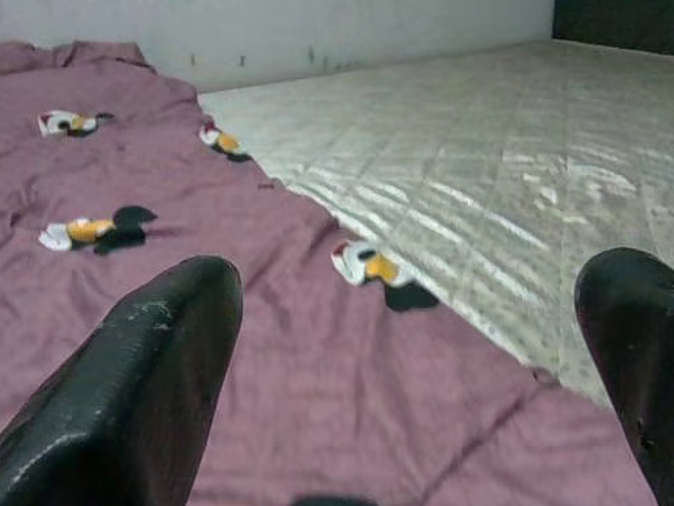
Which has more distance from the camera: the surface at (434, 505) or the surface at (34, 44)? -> The surface at (34, 44) is the more distant one.
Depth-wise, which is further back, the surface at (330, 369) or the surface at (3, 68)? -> I think the surface at (3, 68).
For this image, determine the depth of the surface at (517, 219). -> 63.2 centimeters.
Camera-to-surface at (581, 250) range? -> Its depth is about 55.5 centimeters.
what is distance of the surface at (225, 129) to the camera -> The camera is 104.8 centimeters from the surface at (225, 129).
